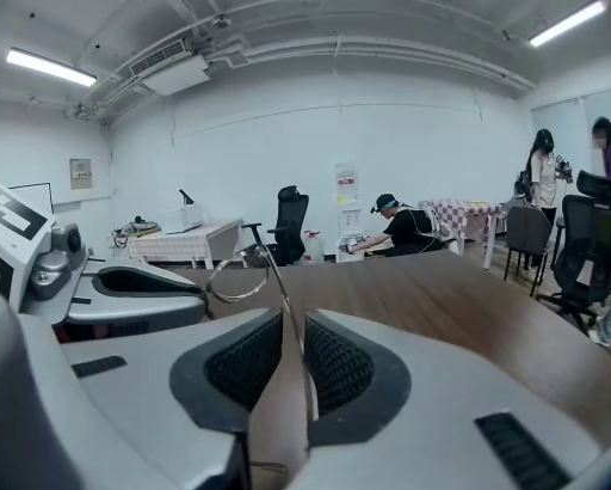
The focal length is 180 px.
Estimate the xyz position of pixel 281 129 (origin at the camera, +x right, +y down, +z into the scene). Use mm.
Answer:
(-312, -1507, 2066)

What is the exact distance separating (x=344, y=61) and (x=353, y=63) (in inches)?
5.43

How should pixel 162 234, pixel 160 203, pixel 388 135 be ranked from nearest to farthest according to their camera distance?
pixel 162 234
pixel 388 135
pixel 160 203

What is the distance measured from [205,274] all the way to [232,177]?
2.003m

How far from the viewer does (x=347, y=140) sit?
6.767 ft

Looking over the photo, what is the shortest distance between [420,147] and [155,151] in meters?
4.100

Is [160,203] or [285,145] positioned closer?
[285,145]

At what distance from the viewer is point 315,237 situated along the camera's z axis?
83.13 inches

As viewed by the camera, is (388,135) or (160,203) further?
(160,203)

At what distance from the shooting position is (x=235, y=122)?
2053 mm

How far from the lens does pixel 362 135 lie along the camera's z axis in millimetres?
2034

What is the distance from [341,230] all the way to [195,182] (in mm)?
2221

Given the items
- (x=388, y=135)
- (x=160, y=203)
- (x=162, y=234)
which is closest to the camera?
(x=162, y=234)

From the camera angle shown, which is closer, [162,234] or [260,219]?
[162,234]

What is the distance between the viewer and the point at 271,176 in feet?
7.347

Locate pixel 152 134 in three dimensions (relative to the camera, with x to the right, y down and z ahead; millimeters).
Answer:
(-2609, -1814, 2109)

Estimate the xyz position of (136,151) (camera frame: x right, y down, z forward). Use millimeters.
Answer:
(-3034, -1603, 2193)

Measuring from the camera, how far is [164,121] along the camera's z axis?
2046 mm

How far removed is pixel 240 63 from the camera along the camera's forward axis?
1505mm

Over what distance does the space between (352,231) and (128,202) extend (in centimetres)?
396.5

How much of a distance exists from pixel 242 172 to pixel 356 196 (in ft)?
5.059

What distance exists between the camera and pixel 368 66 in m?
1.735

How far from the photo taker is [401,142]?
2023mm
